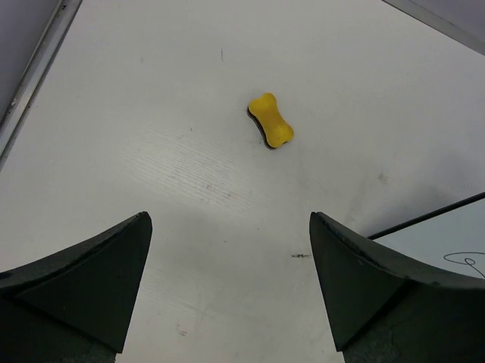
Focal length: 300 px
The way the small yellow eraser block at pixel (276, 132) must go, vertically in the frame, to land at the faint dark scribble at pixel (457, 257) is down.
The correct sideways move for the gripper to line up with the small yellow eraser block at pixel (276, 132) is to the right.
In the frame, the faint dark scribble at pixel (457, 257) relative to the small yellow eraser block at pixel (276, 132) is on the right.
